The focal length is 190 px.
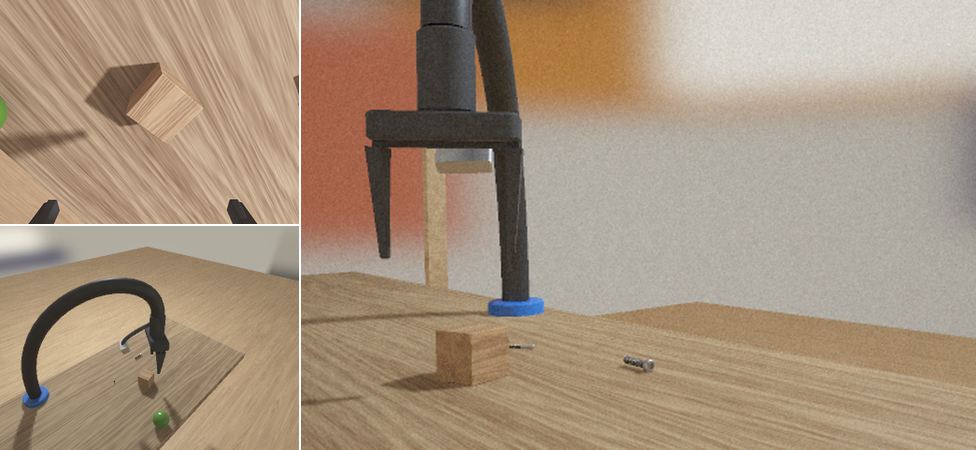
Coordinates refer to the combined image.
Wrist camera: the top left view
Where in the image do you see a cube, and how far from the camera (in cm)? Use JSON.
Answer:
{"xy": [163, 104], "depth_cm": 17.1}

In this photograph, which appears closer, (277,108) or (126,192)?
(277,108)

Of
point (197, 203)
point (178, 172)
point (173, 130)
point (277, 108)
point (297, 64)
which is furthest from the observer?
point (197, 203)

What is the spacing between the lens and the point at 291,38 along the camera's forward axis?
0.639 ft

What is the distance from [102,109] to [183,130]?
100 mm

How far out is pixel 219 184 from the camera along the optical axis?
0.275m

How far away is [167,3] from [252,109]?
0.149 metres

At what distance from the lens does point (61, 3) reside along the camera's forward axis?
0.597 ft

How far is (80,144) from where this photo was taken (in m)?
0.247

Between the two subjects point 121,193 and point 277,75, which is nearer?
point 277,75

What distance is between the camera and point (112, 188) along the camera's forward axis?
0.911 feet

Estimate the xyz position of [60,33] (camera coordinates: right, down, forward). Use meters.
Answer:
(-0.088, -0.078, 0.193)

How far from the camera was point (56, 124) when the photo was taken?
235mm

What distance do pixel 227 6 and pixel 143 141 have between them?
170mm

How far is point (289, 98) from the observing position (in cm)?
22.1

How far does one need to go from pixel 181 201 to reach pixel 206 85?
180mm

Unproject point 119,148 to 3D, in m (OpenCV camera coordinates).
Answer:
(-0.039, 0.046, 0.249)

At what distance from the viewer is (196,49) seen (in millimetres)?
199
